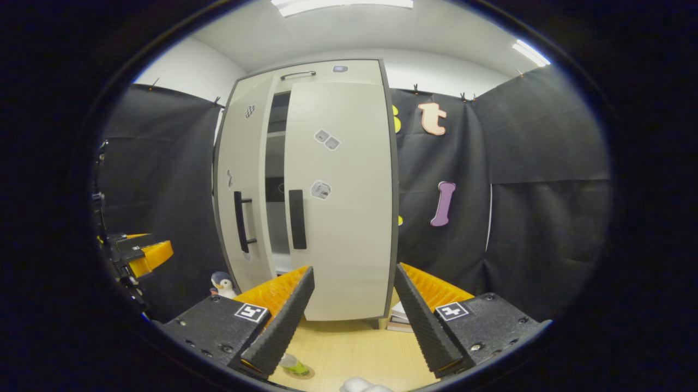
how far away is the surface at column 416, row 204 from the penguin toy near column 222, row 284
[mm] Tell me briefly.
Looks like 1076 mm.
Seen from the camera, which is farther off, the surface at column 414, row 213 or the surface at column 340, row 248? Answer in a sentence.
My answer is the surface at column 414, row 213.
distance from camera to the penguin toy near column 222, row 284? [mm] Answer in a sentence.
It's about 479 mm away.
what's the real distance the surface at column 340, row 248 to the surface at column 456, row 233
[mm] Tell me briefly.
863 mm
